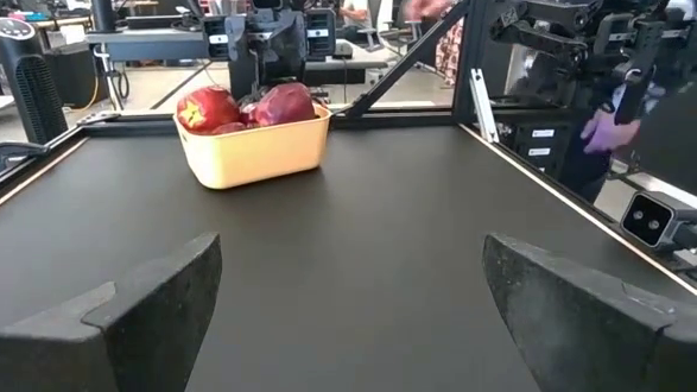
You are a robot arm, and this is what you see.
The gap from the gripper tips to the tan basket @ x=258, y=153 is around 16.1 inches.
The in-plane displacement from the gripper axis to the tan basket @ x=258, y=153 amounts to 3.6 inches left and 3.2 inches down.
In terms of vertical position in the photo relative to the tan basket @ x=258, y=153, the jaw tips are further down.
